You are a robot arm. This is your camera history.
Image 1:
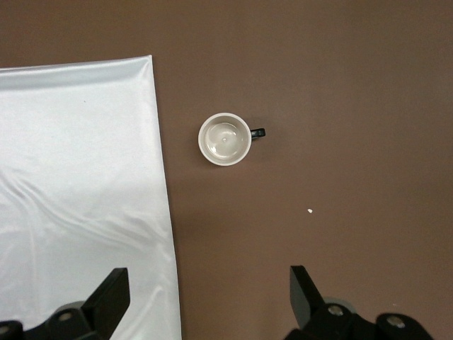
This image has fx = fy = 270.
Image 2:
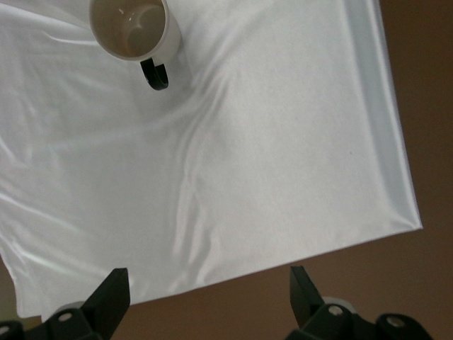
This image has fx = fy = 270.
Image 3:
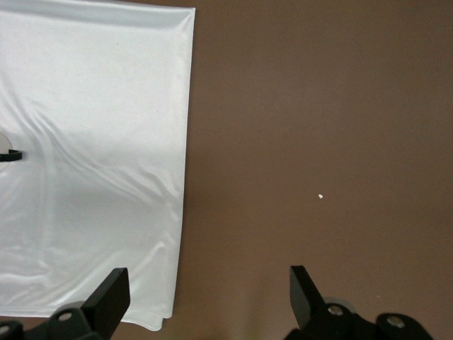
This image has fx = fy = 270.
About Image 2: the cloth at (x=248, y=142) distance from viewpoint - 420 millimeters
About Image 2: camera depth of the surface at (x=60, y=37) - 398 millimeters
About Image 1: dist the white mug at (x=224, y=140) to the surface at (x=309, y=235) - 278 millimeters
